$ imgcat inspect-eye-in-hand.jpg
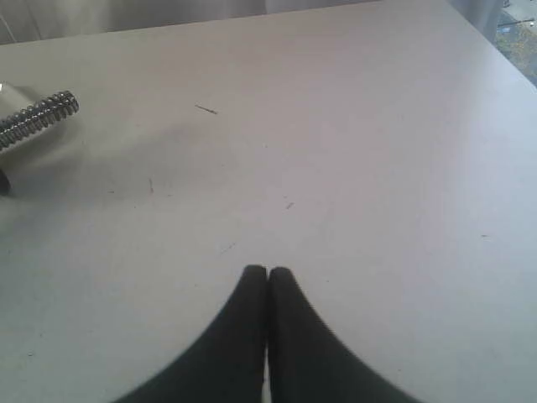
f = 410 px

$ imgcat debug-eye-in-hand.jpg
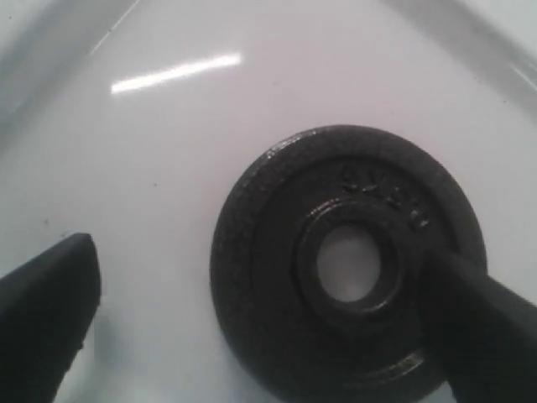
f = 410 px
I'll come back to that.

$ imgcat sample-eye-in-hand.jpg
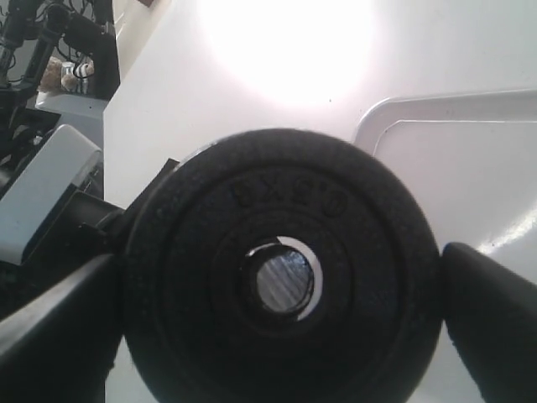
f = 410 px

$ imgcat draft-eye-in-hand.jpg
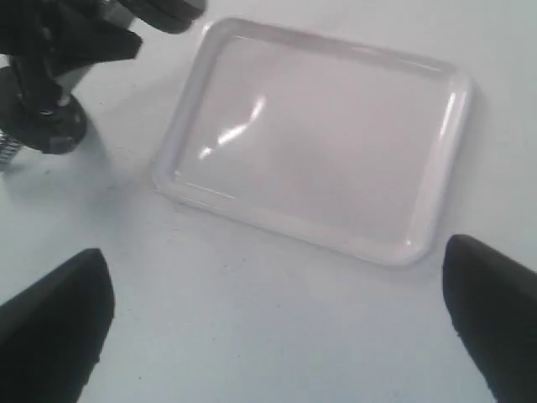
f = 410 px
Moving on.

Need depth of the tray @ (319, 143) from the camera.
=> 38.9 cm
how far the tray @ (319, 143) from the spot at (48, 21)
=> 23.4 cm
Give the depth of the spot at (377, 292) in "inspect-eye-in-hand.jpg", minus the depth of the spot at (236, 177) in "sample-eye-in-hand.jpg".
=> 15.6 cm
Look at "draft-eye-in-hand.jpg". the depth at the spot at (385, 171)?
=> 37.6 cm
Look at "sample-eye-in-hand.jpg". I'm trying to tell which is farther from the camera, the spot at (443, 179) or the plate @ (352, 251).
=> The spot at (443, 179)
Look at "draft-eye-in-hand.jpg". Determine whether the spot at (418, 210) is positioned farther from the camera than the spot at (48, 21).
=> Yes
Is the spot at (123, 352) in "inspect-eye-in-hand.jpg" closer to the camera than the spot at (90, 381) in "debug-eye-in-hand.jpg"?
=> No
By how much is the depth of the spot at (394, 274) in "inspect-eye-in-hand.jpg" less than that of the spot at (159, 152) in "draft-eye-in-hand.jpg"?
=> 13.4 cm
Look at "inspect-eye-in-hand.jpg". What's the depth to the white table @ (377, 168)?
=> 34.8 cm
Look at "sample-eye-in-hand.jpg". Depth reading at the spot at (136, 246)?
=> 10.1 cm
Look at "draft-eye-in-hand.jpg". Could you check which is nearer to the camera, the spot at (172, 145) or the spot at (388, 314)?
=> The spot at (388, 314)
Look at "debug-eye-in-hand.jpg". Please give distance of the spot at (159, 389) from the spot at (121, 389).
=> 1.1 cm
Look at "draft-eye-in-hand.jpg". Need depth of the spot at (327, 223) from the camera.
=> 36.9 cm
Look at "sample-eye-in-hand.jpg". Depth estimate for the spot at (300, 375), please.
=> 10.1 cm
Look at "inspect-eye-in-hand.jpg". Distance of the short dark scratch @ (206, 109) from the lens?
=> 45.7 cm
